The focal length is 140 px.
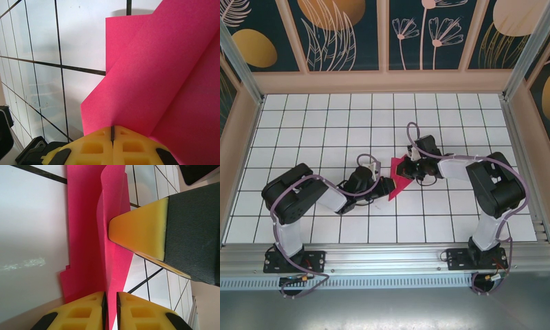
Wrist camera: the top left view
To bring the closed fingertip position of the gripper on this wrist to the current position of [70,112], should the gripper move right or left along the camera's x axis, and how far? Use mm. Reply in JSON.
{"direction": "left", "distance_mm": 52}

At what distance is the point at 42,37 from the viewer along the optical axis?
0.621 feet

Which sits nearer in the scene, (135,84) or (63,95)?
(135,84)

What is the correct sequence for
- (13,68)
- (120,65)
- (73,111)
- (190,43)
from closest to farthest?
(190,43)
(120,65)
(73,111)
(13,68)

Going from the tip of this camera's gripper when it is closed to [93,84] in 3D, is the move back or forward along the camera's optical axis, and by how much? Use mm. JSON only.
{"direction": "forward", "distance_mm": 36}

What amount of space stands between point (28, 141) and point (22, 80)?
0.198m

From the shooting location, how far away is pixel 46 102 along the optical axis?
0.747ft

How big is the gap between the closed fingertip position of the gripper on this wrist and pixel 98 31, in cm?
8.1

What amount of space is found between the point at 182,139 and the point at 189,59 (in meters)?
0.045

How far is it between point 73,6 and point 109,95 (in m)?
0.094

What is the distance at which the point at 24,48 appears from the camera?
255mm

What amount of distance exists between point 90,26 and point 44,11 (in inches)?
3.81

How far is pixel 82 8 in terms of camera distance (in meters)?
0.119

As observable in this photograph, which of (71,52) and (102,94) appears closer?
(102,94)

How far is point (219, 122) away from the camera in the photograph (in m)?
0.063

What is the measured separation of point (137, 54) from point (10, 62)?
1.304ft

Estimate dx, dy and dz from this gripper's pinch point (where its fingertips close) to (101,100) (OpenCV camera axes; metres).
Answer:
(-0.008, -0.022, 0.006)

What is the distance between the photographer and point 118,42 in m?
0.088

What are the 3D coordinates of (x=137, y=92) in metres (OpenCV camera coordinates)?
(0.016, 0.005, 0.080)

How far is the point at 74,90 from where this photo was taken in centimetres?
15.5

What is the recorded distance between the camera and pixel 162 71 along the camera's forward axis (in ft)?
0.232

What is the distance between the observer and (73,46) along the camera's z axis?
0.458 feet

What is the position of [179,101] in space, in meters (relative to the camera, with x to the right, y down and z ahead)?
(0.037, 0.009, 0.072)

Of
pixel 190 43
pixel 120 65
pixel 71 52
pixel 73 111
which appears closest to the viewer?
pixel 190 43

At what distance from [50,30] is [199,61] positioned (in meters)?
0.168

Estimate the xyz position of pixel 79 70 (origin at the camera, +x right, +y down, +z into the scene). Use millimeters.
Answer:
(-32, -14, 142)
